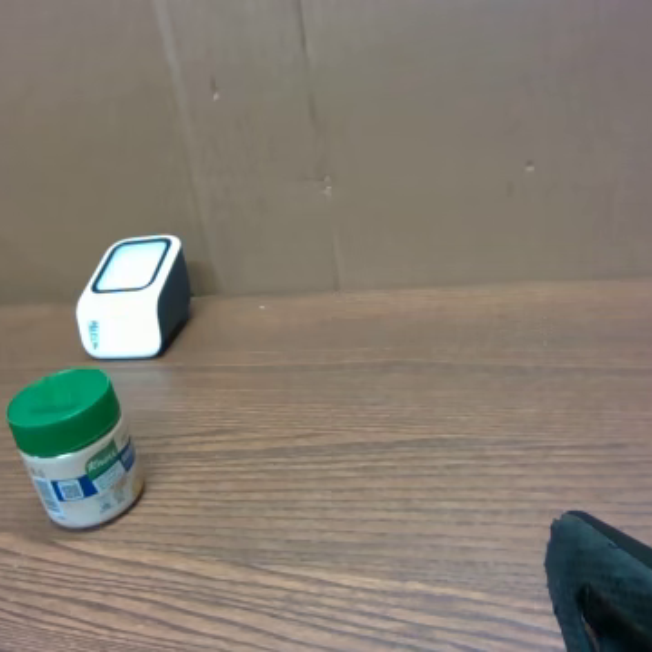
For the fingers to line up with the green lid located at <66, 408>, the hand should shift 12.2 centimeters left.
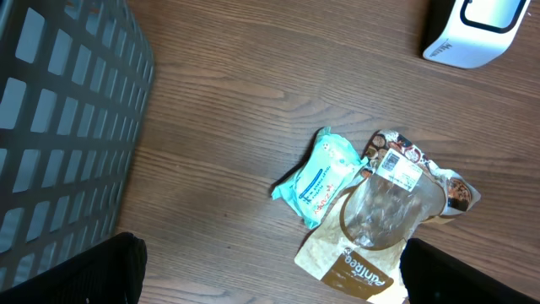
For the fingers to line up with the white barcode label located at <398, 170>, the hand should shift 16.9 centimeters right.
